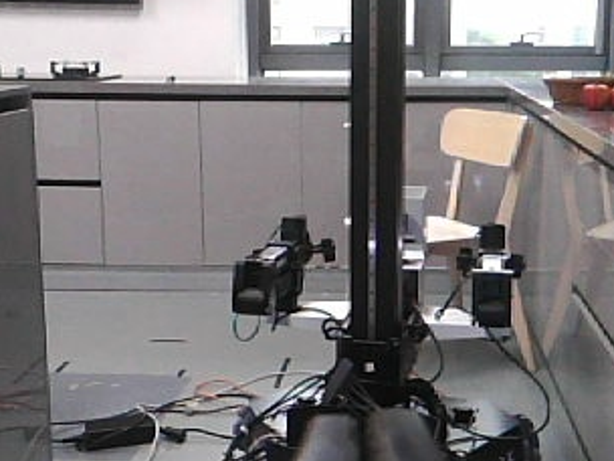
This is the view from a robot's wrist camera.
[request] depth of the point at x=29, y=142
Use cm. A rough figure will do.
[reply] 212 cm
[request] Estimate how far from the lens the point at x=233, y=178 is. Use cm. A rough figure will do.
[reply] 418 cm
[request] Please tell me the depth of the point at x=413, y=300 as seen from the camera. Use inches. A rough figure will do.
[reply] 93 in
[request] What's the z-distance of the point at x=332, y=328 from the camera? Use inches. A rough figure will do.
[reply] 89 in
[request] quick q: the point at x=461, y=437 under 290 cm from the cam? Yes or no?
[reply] yes
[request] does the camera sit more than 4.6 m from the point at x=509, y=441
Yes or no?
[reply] no
